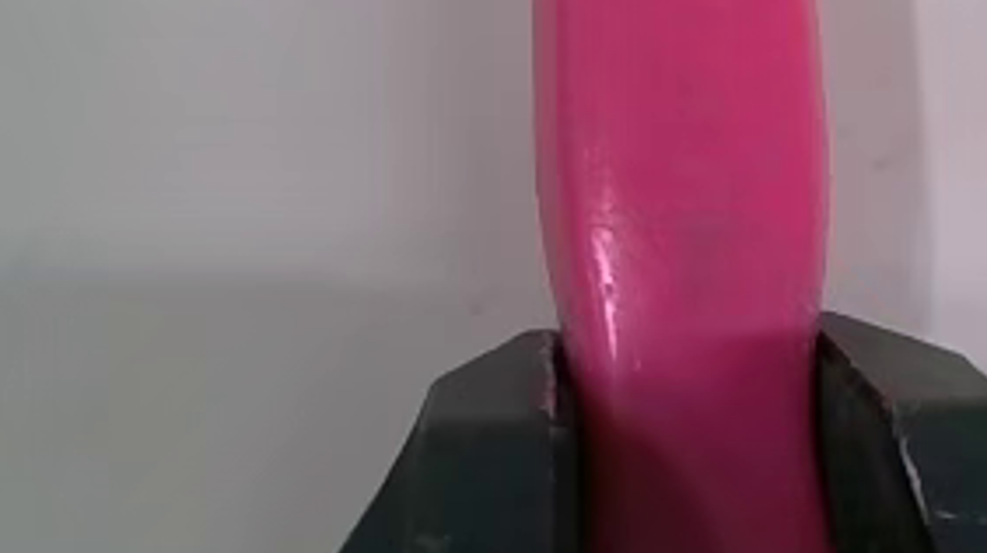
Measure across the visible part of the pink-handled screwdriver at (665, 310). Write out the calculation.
True span ≈ 1.7 cm
Endpoints: (562, 315), (818, 305)
Span in the image = √((818 − 562)² + (315 − 305)²) = 256 px
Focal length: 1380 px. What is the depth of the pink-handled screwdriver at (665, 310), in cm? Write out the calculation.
Depth = focal length × true span ÷ span in the image = 1380 × 1.7 ÷ 256 = 9.2 cm
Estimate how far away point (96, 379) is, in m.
0.099
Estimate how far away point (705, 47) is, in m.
0.093
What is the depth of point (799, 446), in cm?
8.6
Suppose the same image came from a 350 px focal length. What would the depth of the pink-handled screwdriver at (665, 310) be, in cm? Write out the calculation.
Depth = focal length × true span ÷ span in the image = 350 × 1.7 ÷ 256 = 2.3 cm
